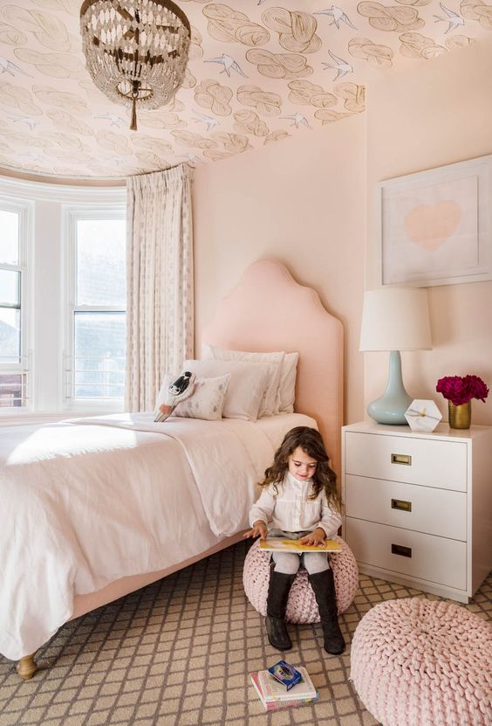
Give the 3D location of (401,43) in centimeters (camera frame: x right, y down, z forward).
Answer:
(76, -155, 240)

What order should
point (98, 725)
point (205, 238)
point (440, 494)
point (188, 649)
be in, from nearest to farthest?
point (98, 725), point (188, 649), point (440, 494), point (205, 238)

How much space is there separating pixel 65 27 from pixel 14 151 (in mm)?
1698

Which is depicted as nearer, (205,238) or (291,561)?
(291,561)

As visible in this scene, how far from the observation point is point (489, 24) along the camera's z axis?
89.4 inches

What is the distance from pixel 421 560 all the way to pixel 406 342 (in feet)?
3.18

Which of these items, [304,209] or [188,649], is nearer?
[188,649]

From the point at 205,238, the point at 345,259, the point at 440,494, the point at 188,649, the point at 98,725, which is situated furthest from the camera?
the point at 205,238

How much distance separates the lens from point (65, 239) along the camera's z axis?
4.32m

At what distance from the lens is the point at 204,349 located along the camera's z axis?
3.46 meters

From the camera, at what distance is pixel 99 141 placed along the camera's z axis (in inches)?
137

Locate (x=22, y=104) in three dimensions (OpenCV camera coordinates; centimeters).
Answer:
(-135, -156, 299)

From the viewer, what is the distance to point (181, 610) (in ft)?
6.52

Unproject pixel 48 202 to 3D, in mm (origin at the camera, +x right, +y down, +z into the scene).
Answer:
(-1690, -1373, 4230)

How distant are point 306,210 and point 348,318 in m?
0.80

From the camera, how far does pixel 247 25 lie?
7.36 ft

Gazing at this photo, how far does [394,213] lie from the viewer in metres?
2.71

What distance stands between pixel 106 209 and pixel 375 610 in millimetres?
3902

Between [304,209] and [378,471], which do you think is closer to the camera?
[378,471]

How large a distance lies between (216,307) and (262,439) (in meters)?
1.61

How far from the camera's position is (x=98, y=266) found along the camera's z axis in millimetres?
4379

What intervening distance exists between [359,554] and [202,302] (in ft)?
7.45

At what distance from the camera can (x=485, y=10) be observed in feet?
7.09
